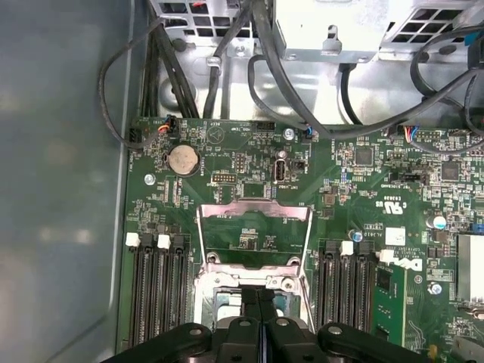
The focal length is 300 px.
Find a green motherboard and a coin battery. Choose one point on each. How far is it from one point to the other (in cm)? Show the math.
Green motherboard: at (363, 197), depth ≈ 20.2 cm
Coin battery: at (182, 159), depth ≈ 20.2 cm
Gap in the image plane ≈ 12.5 cm
Depth gap = 20.2 − 20.2 = 0.0 cm
Total distance = √(gap in the image plane² + depth gap²) = √(12.5² + 0.0²) = 12.5 cm
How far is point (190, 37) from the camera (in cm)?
22.0
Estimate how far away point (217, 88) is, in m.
0.23
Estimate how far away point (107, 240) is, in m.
0.19
